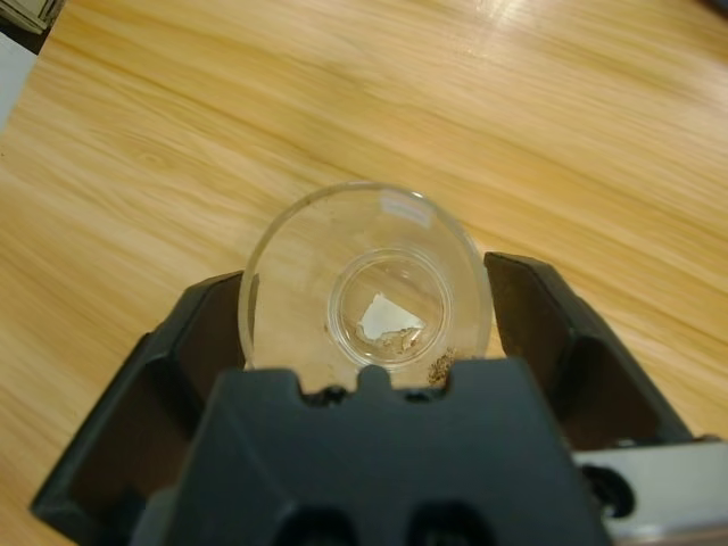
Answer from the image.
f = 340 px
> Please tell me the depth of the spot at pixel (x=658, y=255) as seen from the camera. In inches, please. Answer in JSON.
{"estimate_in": 6}
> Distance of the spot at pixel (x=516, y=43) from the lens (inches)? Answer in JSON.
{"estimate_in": 7}
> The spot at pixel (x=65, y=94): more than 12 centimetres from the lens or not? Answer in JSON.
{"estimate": true}
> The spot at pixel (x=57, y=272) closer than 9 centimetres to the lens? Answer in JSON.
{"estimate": false}
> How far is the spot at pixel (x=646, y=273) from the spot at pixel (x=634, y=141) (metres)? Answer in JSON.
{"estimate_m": 0.06}
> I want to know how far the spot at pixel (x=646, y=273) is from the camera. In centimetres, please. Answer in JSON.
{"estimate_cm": 16}
